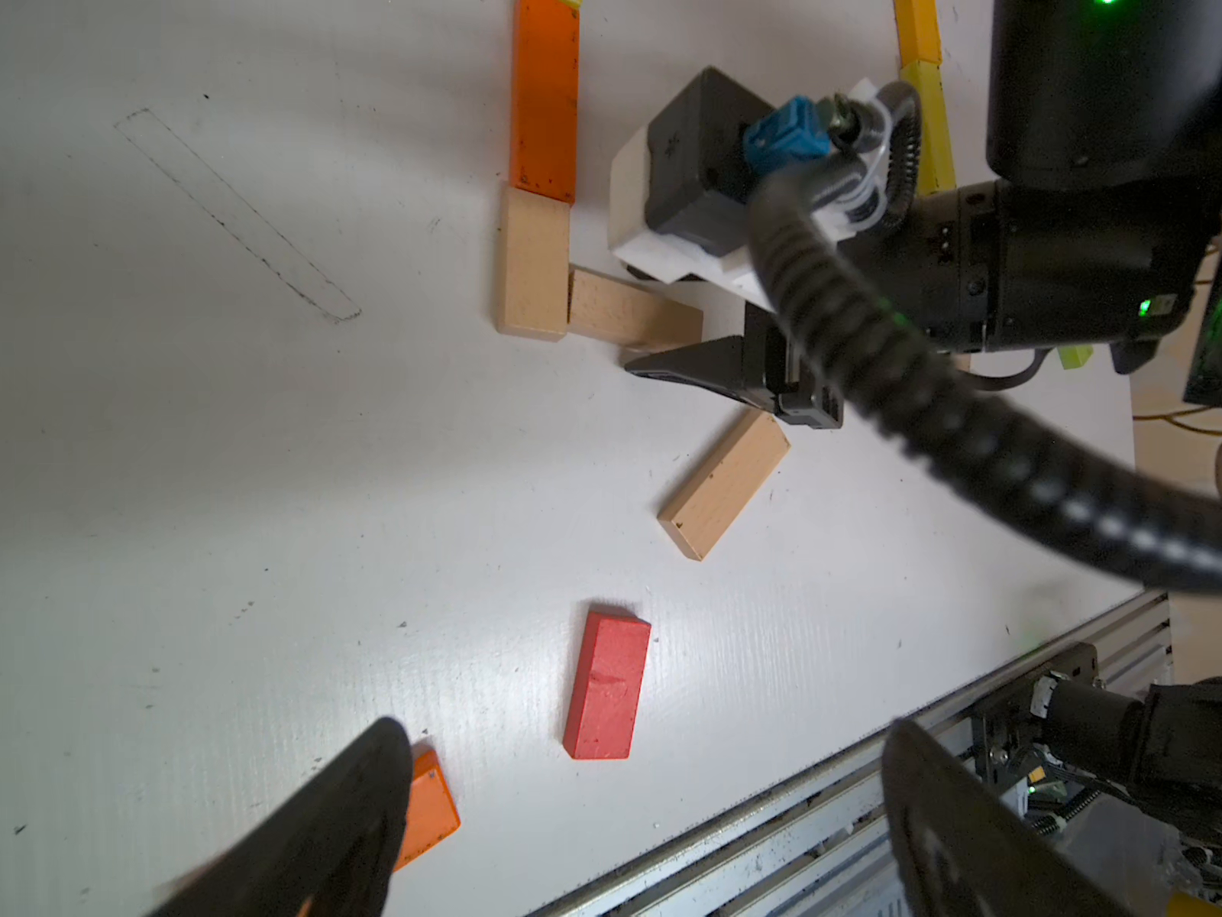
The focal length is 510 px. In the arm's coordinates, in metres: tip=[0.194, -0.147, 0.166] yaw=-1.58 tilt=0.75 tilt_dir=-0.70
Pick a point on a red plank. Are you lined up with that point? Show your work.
Red plank: at (605, 685)
Spot straight below the gripper: (470, 606)
Offset right in the image ≈ 0.059 m
Offset up in the image ≈ -0.037 m
Image right, in the arm's axes = (cos(yaw), sin(yaw)) = (cos(-1.58), sin(-1.58)) = (-0.009, -1.000)
Image up, in the arm's axes = (-sin(yaw), cos(yaw)) = (1.000, -0.009)
Move = offset right × image right + offset up × image up = 0.059 × (-0.009, -1.000) + (-0.037) × (1.000, -0.009) = (-0.038, -0.059) m
Goal = tip + move = (0.194, -0.147) + (-0.038, -0.059) = (0.156, -0.206) m
Length of the move = √((-0.038)² + (-0.059)²) = 0.070 m
Lined up (within 0.02 m)? 0.070 ≥ 0.02, so no
